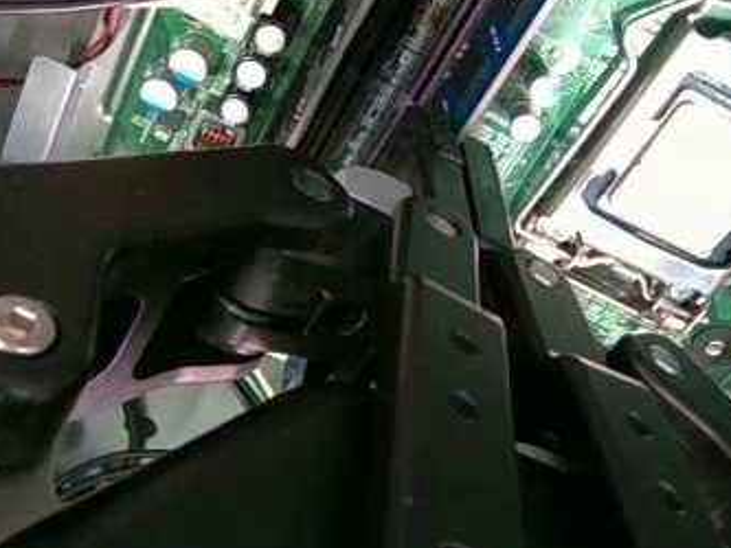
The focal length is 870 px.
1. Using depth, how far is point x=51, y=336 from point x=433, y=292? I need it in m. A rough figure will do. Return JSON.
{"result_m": 0.04}
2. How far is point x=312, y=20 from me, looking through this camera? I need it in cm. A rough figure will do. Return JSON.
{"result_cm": 17}
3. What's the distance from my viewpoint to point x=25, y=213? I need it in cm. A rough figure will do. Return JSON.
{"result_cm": 9}
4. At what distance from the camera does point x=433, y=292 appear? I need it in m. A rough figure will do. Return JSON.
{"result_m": 0.10}
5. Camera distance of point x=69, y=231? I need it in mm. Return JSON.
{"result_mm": 88}
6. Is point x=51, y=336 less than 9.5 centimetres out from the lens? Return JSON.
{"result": true}
